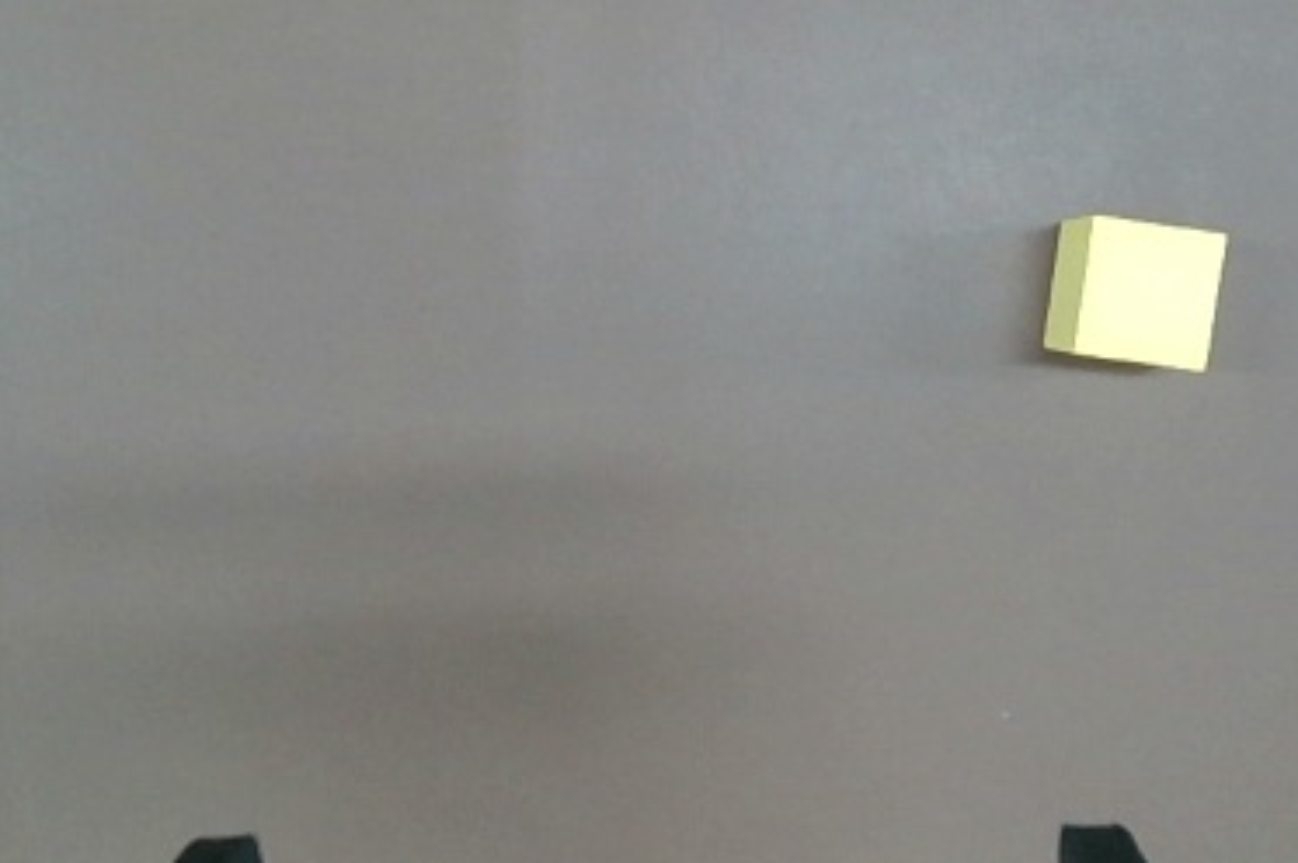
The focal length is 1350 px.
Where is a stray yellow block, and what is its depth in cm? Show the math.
Location: (1139, 290)
Opposite edges: (1048, 281), (1217, 305)
Size in pixels = √((1217 - 1048)² + (305 - 281)²) = 171 px
Actual size ≈ 7.7 cm
Distance = focal length × actual size / size in pixels = 1350 × 7.7 / 171 = 60.8 cm
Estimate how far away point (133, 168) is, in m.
0.64
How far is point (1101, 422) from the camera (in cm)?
65.5
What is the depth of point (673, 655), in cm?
66.1
